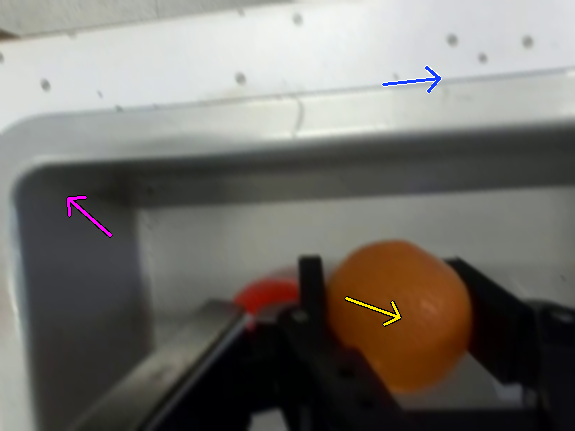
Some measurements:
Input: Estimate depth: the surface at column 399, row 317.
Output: 13.1 centimeters
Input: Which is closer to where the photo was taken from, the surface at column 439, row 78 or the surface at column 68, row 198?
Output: The surface at column 439, row 78
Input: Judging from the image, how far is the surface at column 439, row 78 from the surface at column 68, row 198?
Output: 13.2 centimeters
